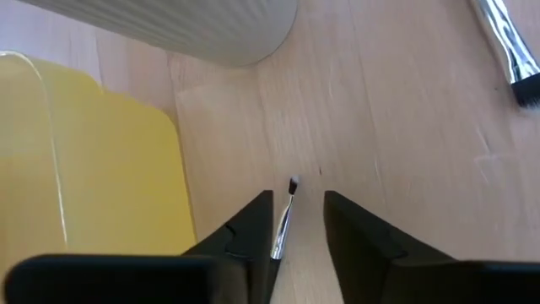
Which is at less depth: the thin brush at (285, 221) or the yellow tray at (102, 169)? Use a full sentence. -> Weighing the thin brush at (285, 221) against the yellow tray at (102, 169) for camera distance, the nearer is the yellow tray.
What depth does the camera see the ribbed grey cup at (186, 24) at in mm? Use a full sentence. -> The ribbed grey cup at (186, 24) sits 73mm from the camera.
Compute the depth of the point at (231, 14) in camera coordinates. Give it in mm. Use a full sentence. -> The distance between the lens and the point at (231, 14) is 81mm.
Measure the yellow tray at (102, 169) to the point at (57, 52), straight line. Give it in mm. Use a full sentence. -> The Euclidean distance from the yellow tray at (102, 169) to the point at (57, 52) measures 132mm.
